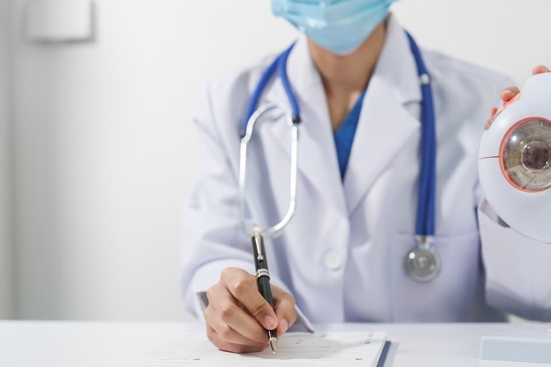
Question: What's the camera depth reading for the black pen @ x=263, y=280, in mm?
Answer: 830

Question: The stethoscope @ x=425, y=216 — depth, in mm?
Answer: 1105

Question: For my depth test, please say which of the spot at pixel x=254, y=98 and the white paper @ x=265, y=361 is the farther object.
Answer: spot at pixel x=254, y=98

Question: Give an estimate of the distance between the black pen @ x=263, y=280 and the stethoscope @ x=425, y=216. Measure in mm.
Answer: 323

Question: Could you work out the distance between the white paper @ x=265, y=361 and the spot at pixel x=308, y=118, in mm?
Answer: 486

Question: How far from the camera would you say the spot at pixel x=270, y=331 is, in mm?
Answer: 774

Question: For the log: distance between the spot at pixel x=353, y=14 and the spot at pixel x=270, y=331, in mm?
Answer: 472

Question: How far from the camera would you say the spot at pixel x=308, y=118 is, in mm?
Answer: 1163

